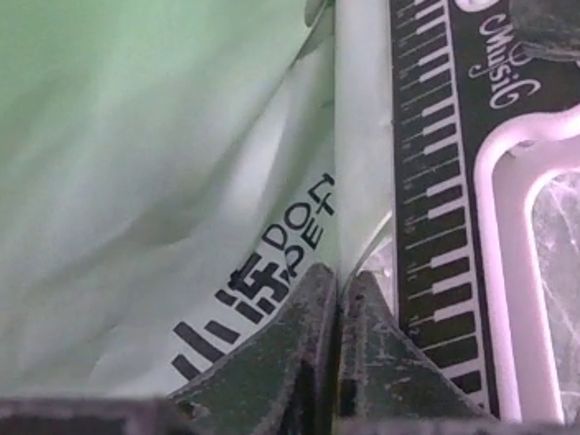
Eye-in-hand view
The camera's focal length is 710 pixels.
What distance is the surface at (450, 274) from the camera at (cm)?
It's 11.5cm away.
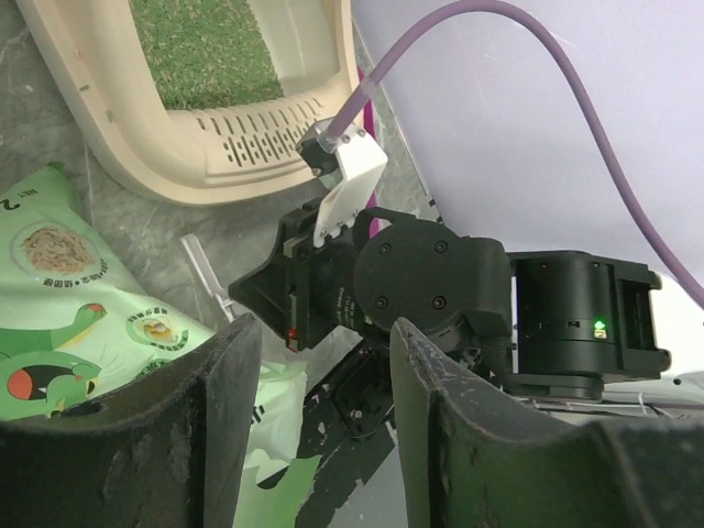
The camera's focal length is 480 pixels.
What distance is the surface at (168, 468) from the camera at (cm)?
It's 7.0cm away.
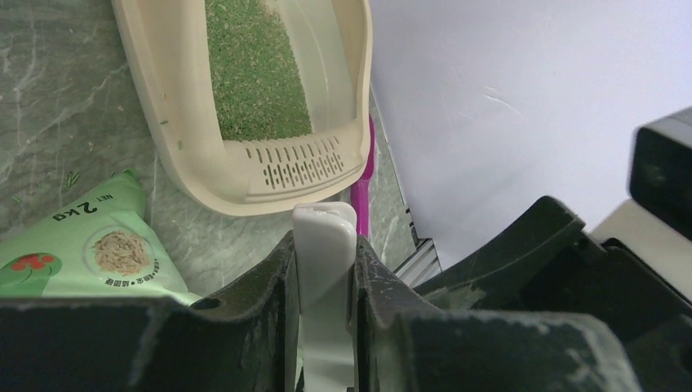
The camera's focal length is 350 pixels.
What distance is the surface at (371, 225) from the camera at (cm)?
It's 61.6cm away.
